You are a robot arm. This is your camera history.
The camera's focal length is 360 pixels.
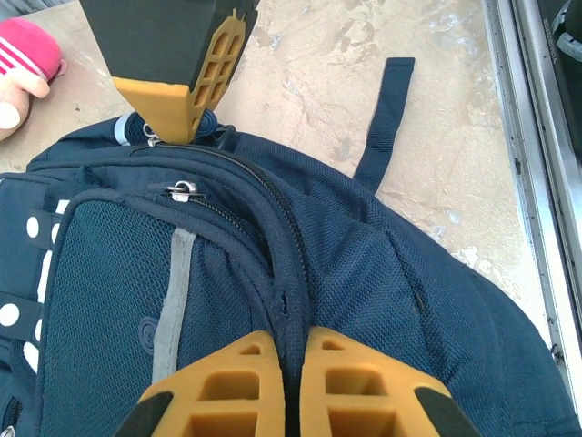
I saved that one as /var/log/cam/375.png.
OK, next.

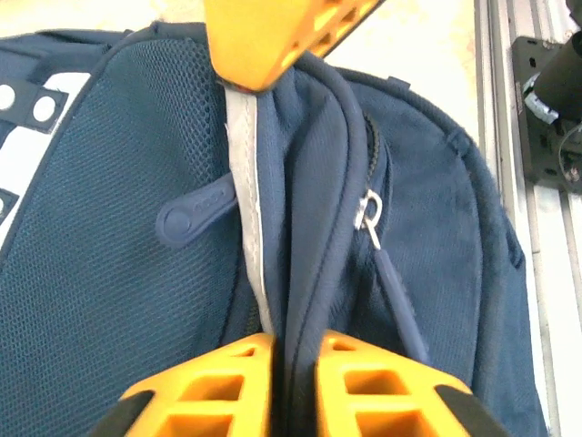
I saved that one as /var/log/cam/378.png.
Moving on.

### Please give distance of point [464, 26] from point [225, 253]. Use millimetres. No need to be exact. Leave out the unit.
444

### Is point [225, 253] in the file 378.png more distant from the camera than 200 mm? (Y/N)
N.

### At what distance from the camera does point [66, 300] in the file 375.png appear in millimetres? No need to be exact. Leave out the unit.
139

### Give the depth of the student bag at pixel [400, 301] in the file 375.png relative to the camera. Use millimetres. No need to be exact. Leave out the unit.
113

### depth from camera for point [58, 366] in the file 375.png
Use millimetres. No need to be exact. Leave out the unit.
140

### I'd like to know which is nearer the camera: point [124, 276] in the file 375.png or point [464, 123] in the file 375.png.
point [124, 276] in the file 375.png

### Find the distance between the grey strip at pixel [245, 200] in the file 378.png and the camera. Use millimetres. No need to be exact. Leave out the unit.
95

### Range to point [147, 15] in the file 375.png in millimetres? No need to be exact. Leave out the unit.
133

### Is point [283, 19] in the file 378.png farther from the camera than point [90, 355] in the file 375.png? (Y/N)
N.

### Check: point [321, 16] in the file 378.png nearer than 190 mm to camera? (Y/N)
Y.

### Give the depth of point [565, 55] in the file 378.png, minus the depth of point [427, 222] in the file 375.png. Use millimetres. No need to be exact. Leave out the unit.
52

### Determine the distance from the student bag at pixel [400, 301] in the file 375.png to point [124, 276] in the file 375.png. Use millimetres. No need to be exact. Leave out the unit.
97

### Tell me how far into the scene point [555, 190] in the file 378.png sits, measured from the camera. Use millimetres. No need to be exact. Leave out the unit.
310

